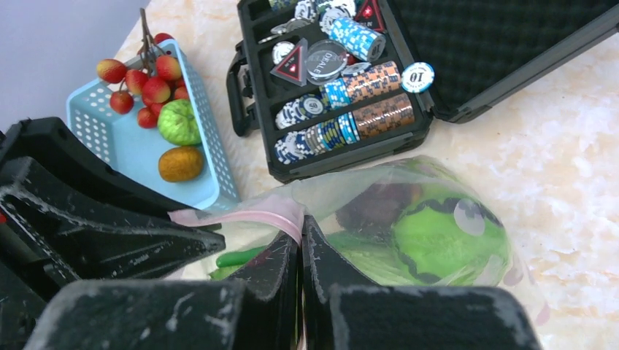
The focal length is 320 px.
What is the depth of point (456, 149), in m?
0.408
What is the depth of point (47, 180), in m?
0.145
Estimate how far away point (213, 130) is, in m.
0.486
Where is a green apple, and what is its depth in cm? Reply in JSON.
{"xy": [179, 121], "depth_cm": 45.4}
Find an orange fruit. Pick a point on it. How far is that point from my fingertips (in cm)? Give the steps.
Where the fingertips would meet: pixel (301, 220), depth ~ 14.9 cm
Orange fruit: pixel (180, 163), depth ~ 45.9 cm
Forward = object depth - fingertip depth = 45.9 - 14.9 = 31.0 cm
Right of the fingertips ~ -18.4 cm
Down from the fingertips ~ -4.0 cm
Total distance = sqrt(forward**2 + right**2 + down**2) = sqrt(31.0**2 + (-18.4)**2 + (-4.0)**2) = 36.3 cm
